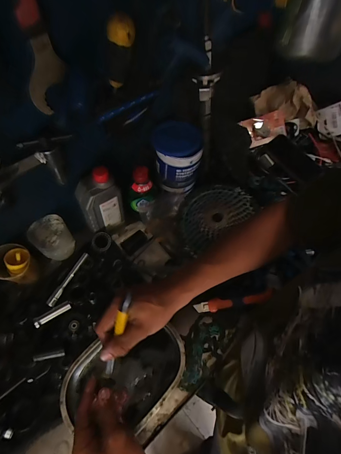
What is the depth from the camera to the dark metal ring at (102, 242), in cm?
58.5
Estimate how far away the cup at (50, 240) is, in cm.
54.2
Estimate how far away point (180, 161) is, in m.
0.532
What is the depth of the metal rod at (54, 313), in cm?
50.5
